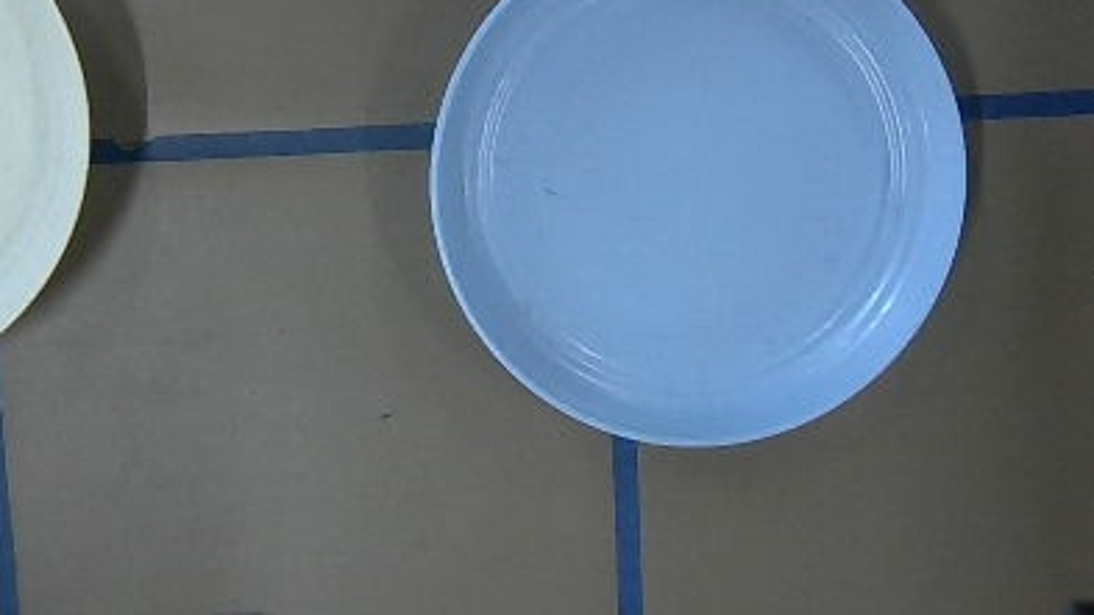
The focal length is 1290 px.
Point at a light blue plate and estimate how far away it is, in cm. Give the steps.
Position in the image: (702, 143)
Edge pixels: (432, 178), (964, 178)
Span in the image = 964 - 432 = 532 px
Real span ≈ 20.0 cm
Depth = focal length × real span / span in the image = 1290 × 20.0 / 532 = 48.5 cm
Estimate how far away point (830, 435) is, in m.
0.516
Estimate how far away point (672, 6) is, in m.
0.491
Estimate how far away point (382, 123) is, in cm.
50.1
